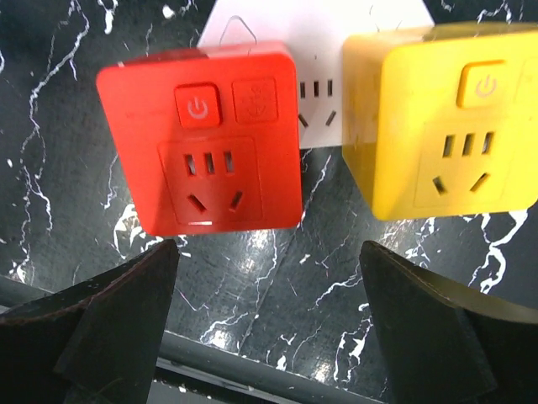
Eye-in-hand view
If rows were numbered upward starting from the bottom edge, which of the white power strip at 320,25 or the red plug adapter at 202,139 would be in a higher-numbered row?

The white power strip.

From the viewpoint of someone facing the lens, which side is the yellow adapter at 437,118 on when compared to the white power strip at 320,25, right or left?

Left.

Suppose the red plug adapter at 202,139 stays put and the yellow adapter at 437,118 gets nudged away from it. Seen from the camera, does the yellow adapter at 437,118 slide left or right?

Right.

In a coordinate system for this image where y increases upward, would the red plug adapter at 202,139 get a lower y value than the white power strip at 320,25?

Yes.

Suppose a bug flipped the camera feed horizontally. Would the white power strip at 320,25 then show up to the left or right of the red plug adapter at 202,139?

Left.

